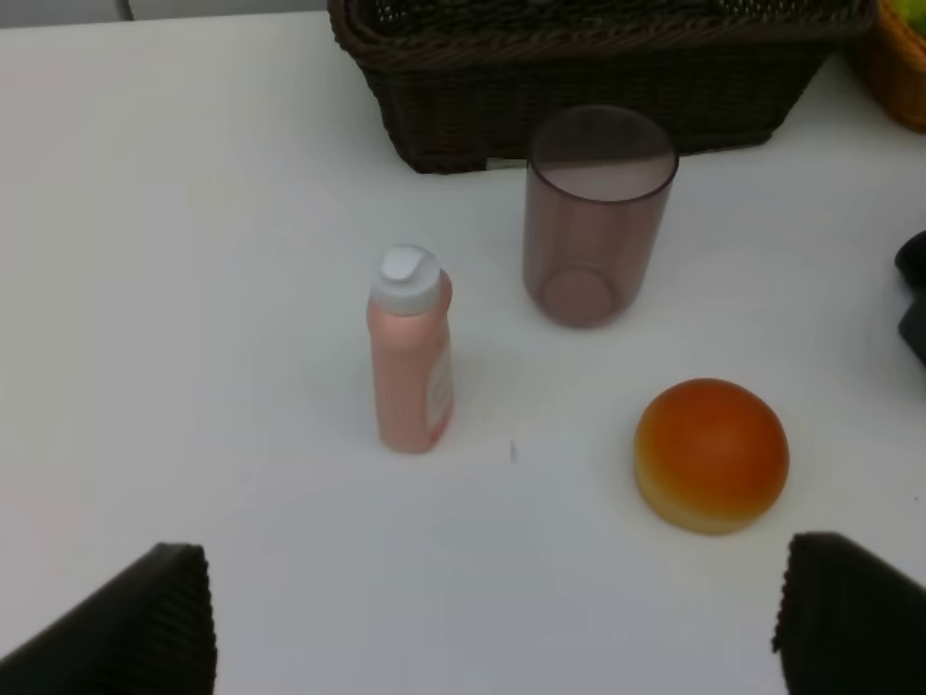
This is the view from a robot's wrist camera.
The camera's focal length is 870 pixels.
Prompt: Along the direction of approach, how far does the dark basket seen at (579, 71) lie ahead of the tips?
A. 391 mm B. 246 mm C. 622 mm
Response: A

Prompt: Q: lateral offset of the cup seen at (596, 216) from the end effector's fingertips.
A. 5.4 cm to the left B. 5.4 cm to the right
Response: B

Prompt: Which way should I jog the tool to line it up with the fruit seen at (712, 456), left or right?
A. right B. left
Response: A

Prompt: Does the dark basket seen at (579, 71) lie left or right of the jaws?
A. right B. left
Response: A

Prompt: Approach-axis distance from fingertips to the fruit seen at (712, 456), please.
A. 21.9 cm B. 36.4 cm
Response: A

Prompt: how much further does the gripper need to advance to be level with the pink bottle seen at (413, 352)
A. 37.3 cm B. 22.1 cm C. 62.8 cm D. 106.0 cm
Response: B

